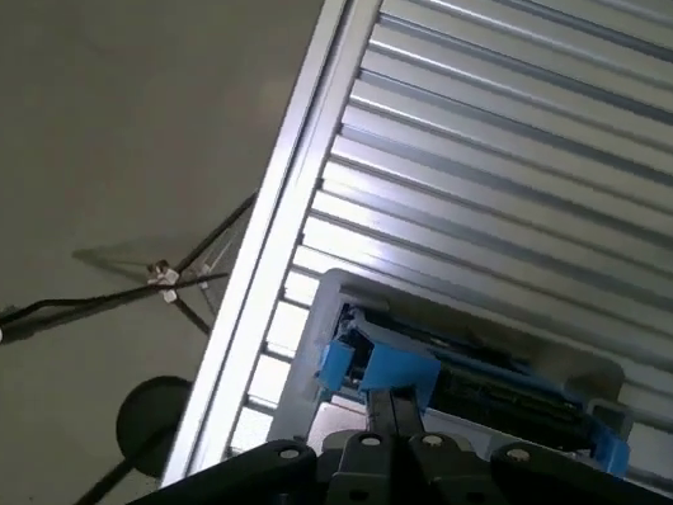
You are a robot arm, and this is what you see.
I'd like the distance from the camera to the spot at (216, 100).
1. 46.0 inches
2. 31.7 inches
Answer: 1. 46.0 inches
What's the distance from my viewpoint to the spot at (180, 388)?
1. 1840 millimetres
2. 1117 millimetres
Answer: 2. 1117 millimetres
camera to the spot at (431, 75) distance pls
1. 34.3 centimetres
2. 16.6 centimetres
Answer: 1. 34.3 centimetres
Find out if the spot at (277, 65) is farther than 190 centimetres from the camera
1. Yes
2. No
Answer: 2. No
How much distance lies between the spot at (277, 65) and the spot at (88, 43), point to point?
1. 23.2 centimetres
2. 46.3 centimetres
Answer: 2. 46.3 centimetres
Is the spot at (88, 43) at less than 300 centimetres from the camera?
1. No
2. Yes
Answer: 2. Yes
